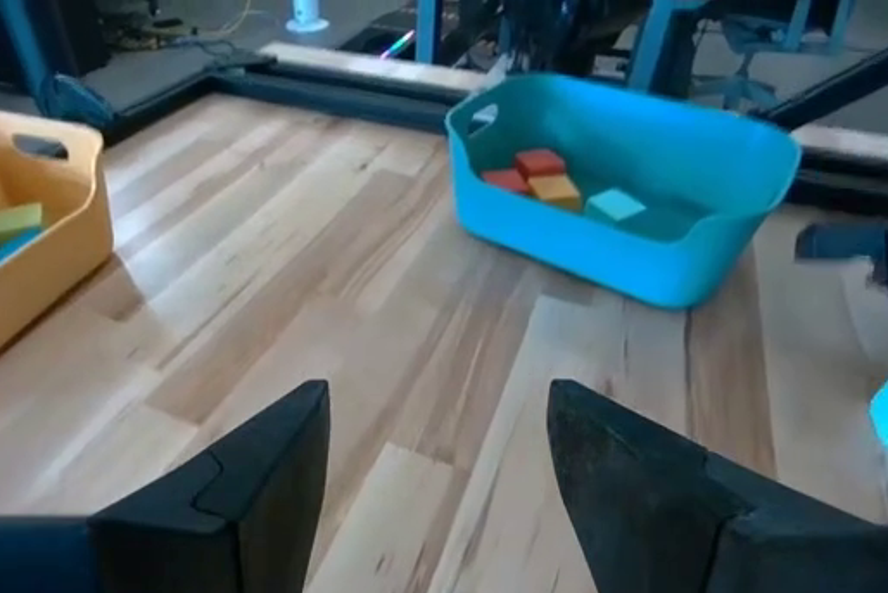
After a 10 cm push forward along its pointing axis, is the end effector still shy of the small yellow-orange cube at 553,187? yes
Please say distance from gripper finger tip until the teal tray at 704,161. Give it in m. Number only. 0.386
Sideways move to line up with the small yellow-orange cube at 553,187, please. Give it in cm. right 10.4
